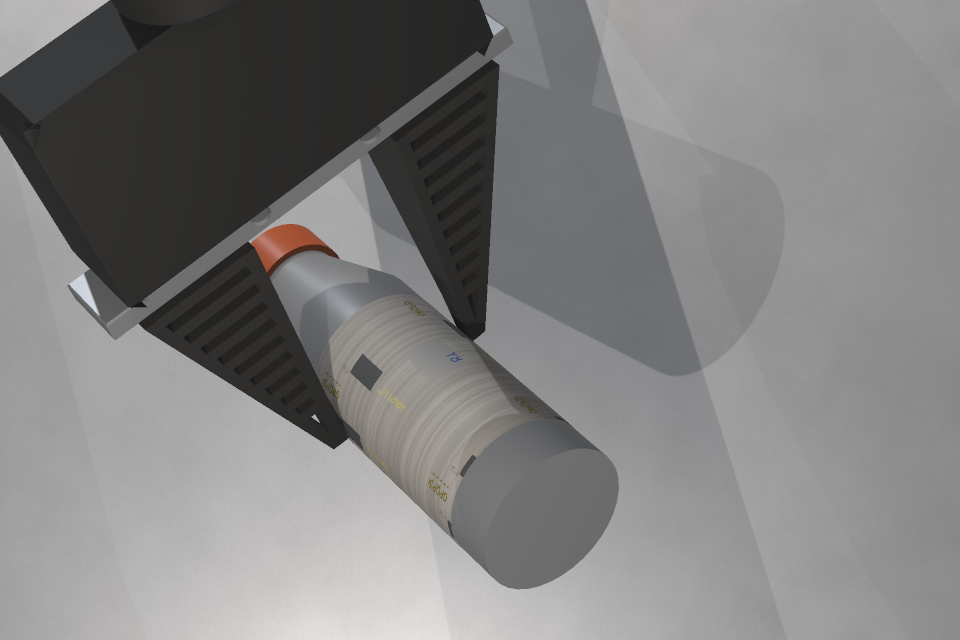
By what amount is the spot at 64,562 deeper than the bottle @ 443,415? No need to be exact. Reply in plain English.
Subtracting the depth of the bottle @ 443,415 from that of the spot at 64,562 gives 10 in.
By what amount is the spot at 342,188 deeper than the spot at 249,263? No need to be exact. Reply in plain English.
Subtracting the depth of the spot at 249,263 from that of the spot at 342,188 gives 12 in.
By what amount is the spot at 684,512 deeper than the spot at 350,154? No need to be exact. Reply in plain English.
Subtracting the depth of the spot at 350,154 from that of the spot at 684,512 gives 11 in.
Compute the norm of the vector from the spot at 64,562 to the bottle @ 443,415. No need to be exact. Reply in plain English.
The distance separating the spot at 64,562 and the bottle @ 443,415 is roughly 12 in.
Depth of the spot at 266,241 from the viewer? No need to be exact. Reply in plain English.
In camera coordinates, the spot at 266,241 has a depth of 26 in.
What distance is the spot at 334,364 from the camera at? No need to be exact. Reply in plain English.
The spot at 334,364 is at a depth of 24 in.
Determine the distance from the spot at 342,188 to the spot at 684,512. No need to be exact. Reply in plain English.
The Euclidean distance from the spot at 342,188 to the spot at 684,512 measures 7 in.
